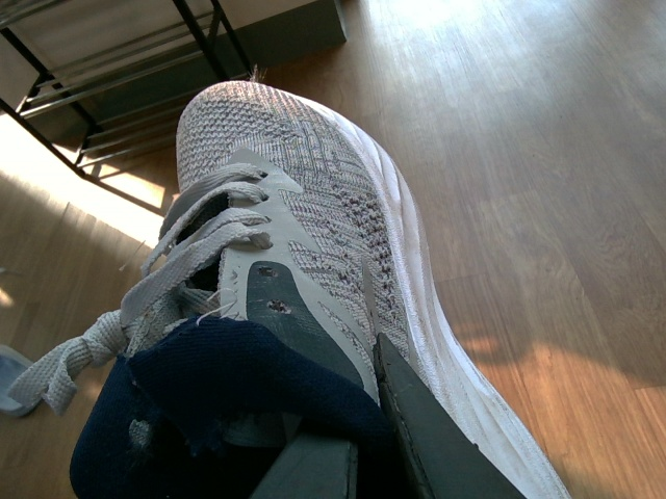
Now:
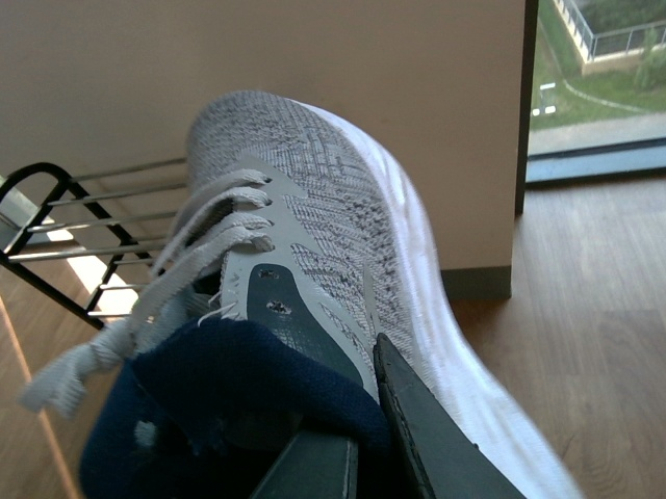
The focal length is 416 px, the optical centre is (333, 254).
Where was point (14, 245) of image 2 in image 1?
out of view
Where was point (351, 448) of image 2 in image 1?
on the gripper
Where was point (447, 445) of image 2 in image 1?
on the gripper
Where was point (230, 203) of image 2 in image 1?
moved
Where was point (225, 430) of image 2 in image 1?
on the gripper
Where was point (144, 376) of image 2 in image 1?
on the gripper
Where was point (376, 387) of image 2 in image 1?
on the gripper
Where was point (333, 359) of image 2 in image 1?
on the gripper
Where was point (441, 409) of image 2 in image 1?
on the gripper
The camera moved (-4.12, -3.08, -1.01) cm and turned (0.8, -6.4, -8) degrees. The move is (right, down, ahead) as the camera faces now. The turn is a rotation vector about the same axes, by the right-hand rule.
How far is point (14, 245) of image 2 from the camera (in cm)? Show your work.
Same point in image 1: out of view, so can't triangulate
Depth by eye ≈ 54.8 cm
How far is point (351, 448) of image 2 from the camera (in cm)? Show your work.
Same point in image 1: it moves with the camera, so can't triangulate
Depth by eye ≈ 6.3 cm
